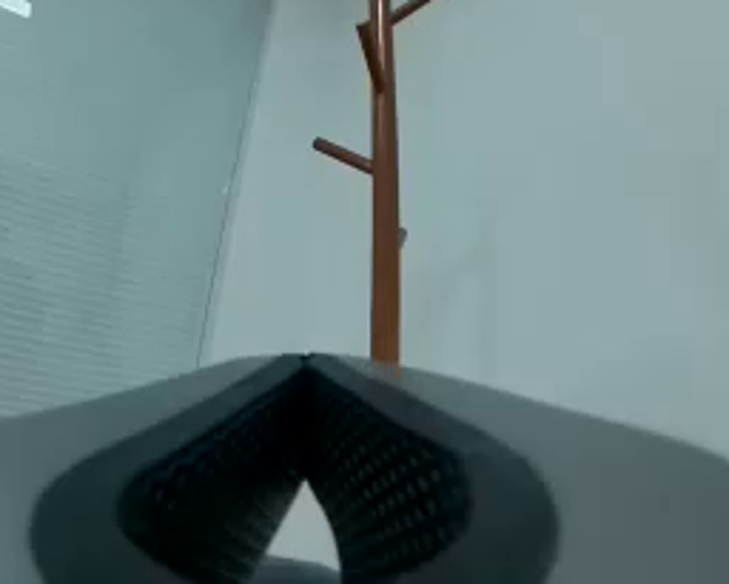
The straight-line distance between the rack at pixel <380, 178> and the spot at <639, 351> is 46 centimetres.
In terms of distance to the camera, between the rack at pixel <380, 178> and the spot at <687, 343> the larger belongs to the spot at <687, 343>.
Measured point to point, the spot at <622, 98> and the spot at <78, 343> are 108 centimetres apart.
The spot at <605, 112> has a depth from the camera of 62 centimetres.
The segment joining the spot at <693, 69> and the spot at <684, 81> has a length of 2 centimetres.
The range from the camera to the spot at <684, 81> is 53 centimetres.
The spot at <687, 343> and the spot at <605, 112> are 37 centimetres apart.
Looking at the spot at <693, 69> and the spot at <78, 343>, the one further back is the spot at <78, 343>.
